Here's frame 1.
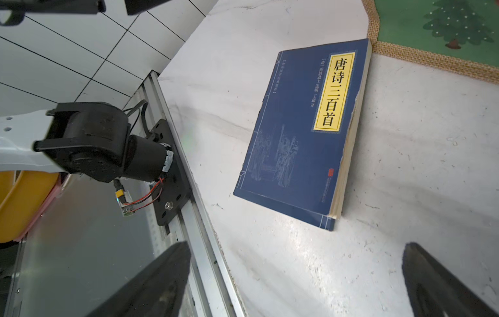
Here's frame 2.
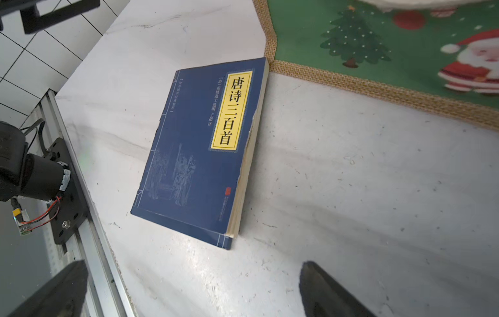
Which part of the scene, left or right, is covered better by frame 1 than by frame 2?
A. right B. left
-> B
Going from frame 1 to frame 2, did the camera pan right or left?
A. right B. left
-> A
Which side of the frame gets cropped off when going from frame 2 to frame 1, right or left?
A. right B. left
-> A
